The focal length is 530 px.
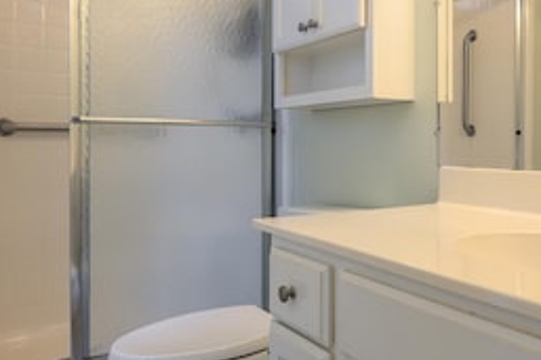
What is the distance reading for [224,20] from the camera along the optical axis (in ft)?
7.08

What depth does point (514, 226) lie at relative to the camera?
1040 mm

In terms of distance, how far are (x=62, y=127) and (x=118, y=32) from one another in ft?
2.50

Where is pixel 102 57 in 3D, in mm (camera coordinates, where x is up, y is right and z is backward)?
(439, -561, -1984)

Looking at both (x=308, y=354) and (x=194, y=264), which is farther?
(x=194, y=264)

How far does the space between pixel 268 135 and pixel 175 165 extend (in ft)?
1.26

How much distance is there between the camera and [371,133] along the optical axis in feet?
5.46

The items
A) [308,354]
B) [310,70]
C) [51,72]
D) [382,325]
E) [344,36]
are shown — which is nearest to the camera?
[382,325]

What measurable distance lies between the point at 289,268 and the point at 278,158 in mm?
1221

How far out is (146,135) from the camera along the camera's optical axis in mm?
2123

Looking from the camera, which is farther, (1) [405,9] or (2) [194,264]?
(2) [194,264]

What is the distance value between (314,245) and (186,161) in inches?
50.8

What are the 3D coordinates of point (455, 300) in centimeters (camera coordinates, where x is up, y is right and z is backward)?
(-16, 25, -66)

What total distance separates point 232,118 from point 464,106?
1.08m

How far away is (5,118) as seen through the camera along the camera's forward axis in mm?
2538

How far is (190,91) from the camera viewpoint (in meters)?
2.13

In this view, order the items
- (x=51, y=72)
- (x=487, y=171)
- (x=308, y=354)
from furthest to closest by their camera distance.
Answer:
1. (x=51, y=72)
2. (x=487, y=171)
3. (x=308, y=354)

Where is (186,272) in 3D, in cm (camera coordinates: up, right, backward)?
(-36, -30, -224)

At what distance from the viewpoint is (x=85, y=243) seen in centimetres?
201

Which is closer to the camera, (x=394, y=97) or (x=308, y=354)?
(x=308, y=354)

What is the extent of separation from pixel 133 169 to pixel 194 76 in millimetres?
420

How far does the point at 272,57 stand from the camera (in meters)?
2.20

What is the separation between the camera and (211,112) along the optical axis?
2.17 m
